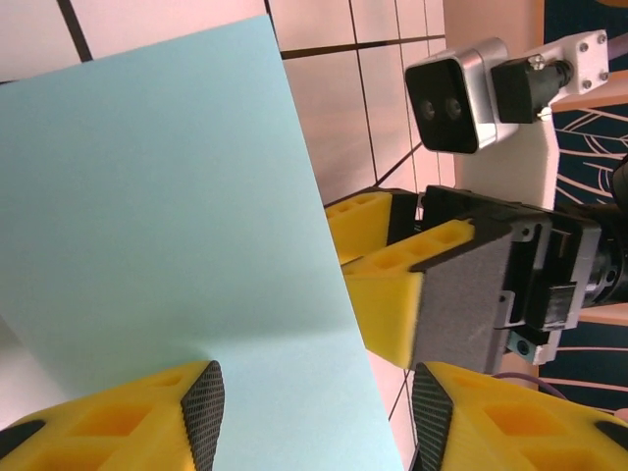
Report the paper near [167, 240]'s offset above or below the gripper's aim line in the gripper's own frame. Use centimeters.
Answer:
3.5cm up
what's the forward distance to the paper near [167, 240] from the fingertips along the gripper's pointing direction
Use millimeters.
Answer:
5mm
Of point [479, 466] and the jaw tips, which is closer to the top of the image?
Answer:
the jaw tips
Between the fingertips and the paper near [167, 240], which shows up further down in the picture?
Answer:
the fingertips
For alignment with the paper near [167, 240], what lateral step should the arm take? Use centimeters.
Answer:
3.3cm to the left
